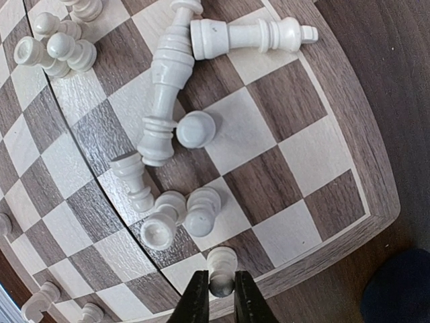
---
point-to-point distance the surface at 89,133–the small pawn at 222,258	9.1 centimeters.
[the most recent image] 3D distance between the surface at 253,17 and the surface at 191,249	12.0 centimeters.
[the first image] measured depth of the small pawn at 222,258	10.3 centimeters.
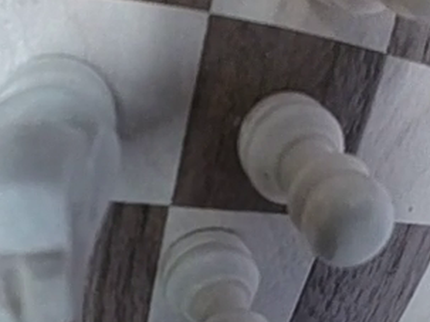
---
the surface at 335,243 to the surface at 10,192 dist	3.6 centimeters.
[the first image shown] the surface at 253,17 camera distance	9.3 centimeters.
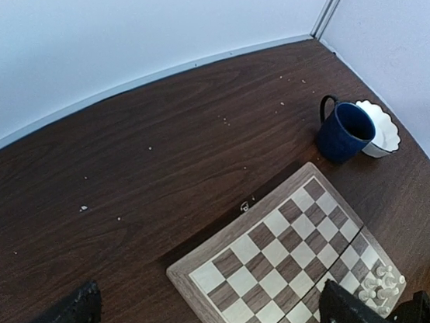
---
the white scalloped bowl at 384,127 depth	51.0 centimeters.
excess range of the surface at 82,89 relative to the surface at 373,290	9.7 centimeters.
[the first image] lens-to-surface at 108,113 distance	10.2 centimeters.
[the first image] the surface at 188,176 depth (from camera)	10.6 centimeters.
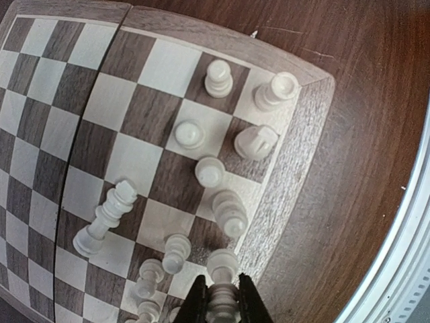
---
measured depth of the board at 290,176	13.0 centimeters.
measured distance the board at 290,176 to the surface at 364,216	9.1 centimeters.
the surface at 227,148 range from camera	12.7 centimeters.
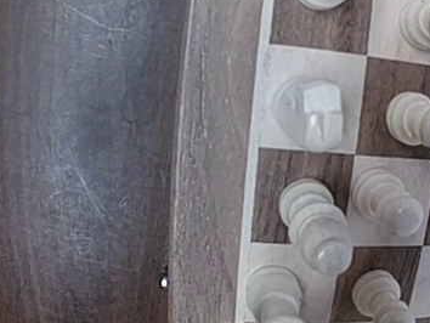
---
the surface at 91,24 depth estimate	13.8 centimeters.
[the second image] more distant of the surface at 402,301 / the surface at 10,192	The surface at 402,301.
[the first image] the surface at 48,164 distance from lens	10.7 centimeters.
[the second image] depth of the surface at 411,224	9.1 centimeters.
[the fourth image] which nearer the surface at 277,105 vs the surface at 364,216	The surface at 277,105.
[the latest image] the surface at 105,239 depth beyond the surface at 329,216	6.1 centimeters.
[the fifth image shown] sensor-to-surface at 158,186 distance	15.0 centimeters.
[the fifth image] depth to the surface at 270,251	12.8 centimeters.
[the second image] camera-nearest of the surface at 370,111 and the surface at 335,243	The surface at 335,243.
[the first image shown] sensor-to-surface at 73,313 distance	12.9 centimeters.
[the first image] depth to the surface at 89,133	10.3 centimeters.
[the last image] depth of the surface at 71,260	15.8 centimeters.
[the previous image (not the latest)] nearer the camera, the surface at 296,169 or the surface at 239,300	The surface at 239,300.
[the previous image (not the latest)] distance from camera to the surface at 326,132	15.3 centimeters.
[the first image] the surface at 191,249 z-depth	11.3 centimeters.
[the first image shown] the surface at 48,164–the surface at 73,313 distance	12.4 centimeters.
